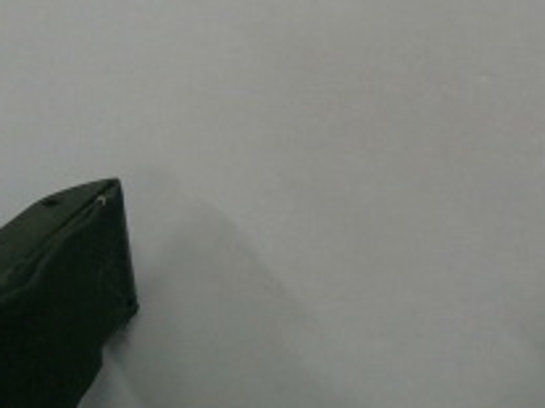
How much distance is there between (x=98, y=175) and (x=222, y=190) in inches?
0.99

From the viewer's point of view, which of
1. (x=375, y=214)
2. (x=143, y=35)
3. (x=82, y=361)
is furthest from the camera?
(x=143, y=35)

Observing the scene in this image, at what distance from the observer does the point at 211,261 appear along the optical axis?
0.350ft

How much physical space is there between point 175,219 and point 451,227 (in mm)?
51

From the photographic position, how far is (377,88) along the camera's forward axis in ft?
0.379

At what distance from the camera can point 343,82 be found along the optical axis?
11.7 cm

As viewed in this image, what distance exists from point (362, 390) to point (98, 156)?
0.222 feet

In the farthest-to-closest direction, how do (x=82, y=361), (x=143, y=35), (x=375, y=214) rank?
(x=143, y=35) > (x=375, y=214) > (x=82, y=361)

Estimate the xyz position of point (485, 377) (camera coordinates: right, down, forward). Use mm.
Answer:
(35, 29, 92)

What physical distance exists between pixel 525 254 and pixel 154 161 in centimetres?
7.3

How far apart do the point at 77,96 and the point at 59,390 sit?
0.070 m

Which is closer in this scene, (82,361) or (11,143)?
(82,361)

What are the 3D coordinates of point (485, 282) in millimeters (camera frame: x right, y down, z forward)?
(37, 14, 97)

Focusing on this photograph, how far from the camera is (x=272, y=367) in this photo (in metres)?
0.098

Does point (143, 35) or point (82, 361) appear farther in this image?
point (143, 35)

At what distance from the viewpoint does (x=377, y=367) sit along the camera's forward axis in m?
0.095

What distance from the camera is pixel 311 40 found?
0.123 m

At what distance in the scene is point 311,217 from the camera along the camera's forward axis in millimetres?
107

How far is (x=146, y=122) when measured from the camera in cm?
12.0

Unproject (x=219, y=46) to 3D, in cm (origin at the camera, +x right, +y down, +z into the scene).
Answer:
(-1.1, -3.4, 12.5)

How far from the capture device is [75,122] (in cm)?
12.2

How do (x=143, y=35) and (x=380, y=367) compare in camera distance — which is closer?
(x=380, y=367)

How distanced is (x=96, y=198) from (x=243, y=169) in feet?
0.121
